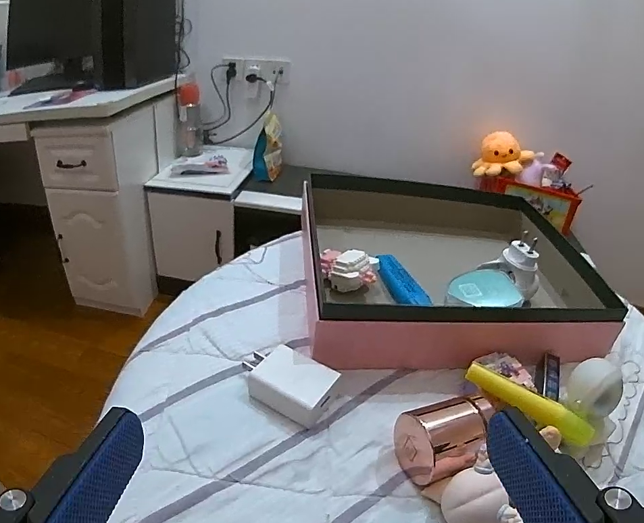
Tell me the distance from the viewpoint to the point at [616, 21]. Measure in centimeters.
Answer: 104.6 cm
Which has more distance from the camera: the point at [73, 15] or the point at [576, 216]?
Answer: the point at [576, 216]
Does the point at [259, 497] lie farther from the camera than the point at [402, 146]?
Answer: nope
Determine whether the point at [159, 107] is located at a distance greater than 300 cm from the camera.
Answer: nope
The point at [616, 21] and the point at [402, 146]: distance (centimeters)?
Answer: 100.7 cm
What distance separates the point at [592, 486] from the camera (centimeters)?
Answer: 6.4 cm
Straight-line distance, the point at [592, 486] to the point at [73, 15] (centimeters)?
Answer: 173.1 cm
